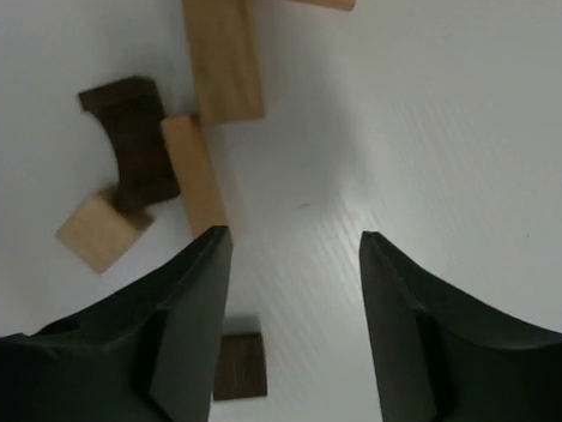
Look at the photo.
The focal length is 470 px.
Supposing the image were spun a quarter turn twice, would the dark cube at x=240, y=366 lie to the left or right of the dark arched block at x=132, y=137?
left
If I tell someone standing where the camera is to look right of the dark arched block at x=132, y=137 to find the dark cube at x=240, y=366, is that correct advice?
yes
